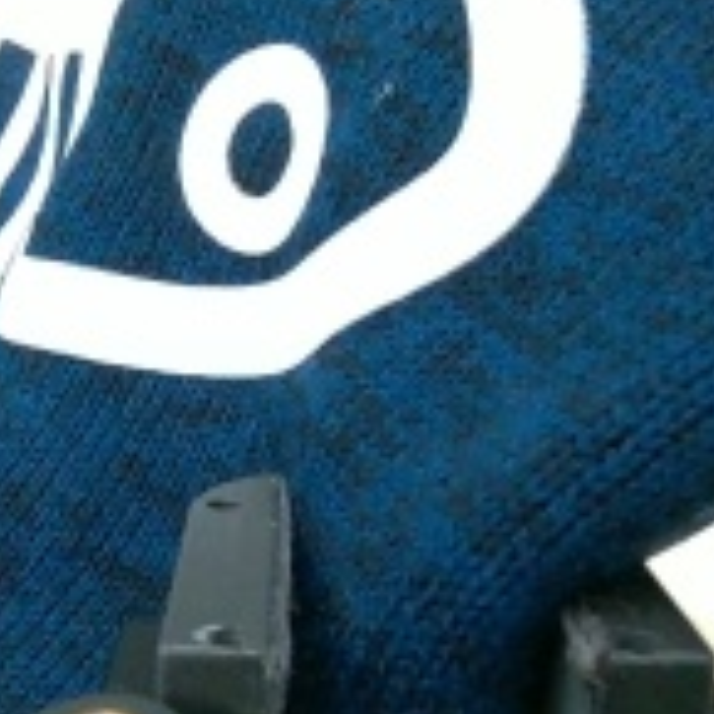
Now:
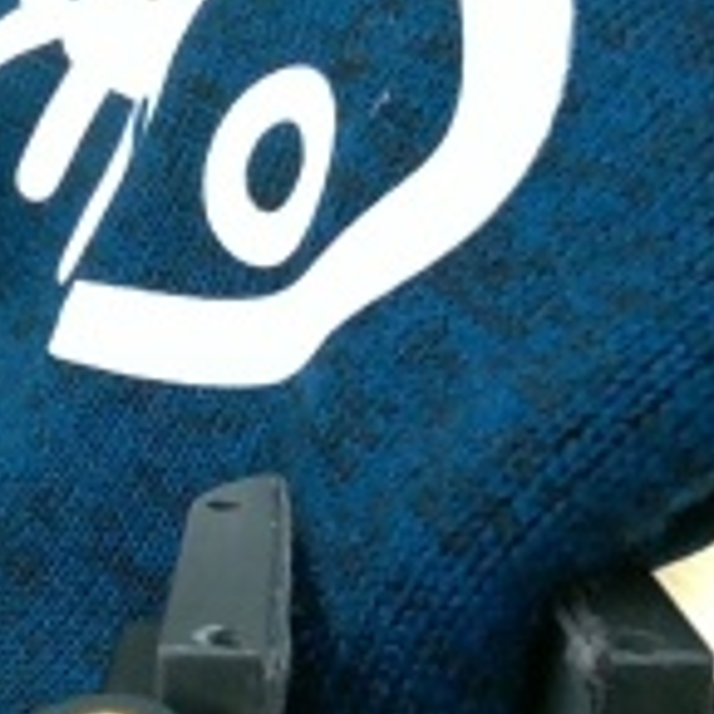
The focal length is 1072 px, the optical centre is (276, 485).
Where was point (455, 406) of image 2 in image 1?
moved
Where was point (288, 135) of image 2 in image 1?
moved
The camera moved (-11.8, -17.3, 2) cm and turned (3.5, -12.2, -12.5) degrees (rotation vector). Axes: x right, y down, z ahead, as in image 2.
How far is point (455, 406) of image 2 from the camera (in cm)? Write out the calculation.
Same point in image 1: it moved, so can't triangulate
Depth by eye ~ 9.0 cm
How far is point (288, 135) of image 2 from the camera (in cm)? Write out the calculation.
Same point in image 1: it moved, so can't triangulate
Depth by eye ~ 12.2 cm
